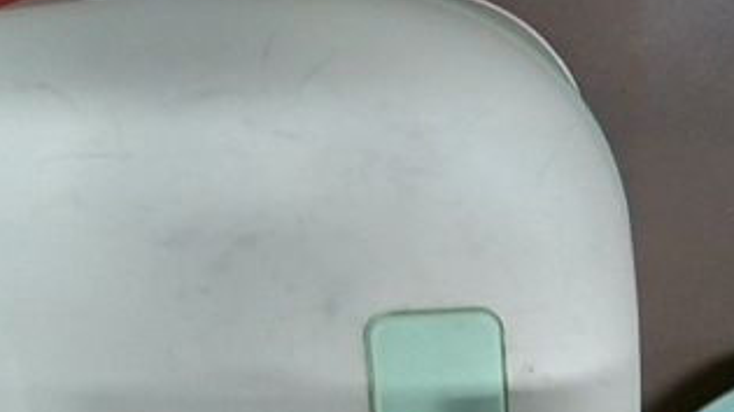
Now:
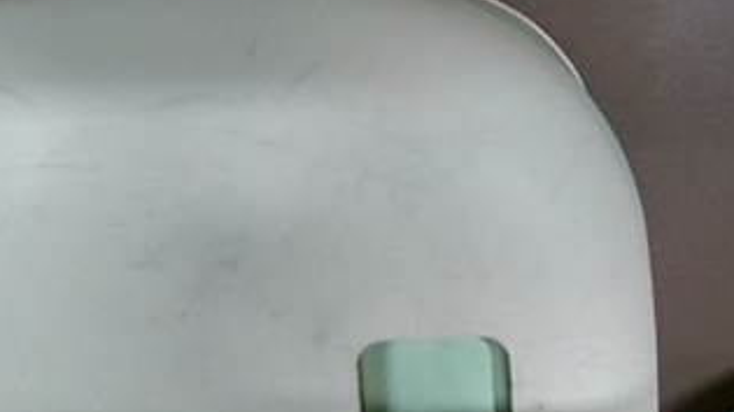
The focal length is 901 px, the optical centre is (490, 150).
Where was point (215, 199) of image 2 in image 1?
[235, 183]
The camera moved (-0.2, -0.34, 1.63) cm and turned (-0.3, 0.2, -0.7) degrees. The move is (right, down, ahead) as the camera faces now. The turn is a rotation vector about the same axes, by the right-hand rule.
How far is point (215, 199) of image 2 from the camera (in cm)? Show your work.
In image 1: (235, 183)
Lens distortion: small
Corrected for the turn = (235, 183) rotated by (0.3, -0.2, 0.7) degrees = (231, 175)
Shift in y = 175 - 199 = -24 px
Pixels from centre = 175 - 150 = 25 px
Depth = (focal length * move down - pixels from centre * move ahead) / shift = (901 * (-0.34) - 25 * 1.63) / (-24) = (-306.34 - 40.75) / (-24) = -347.09 / (-24) = 14.5 cm
